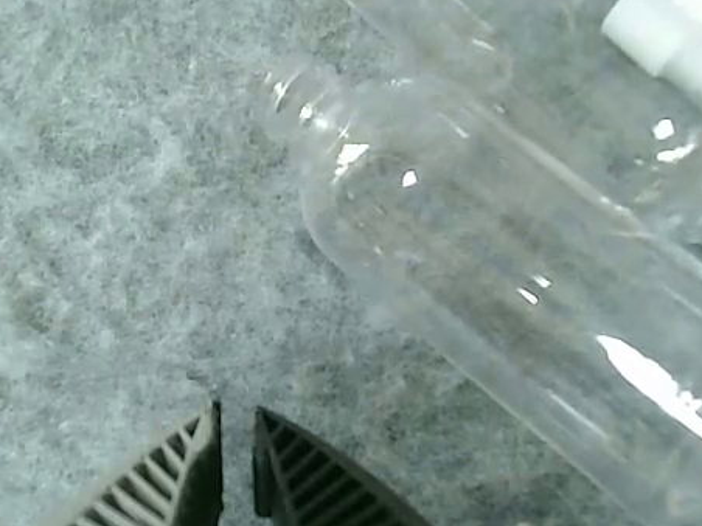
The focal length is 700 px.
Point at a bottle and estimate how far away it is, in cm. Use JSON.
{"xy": [645, 370], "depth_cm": 13.2}
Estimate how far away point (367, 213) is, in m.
0.149
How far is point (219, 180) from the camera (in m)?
0.159
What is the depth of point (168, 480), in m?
0.110
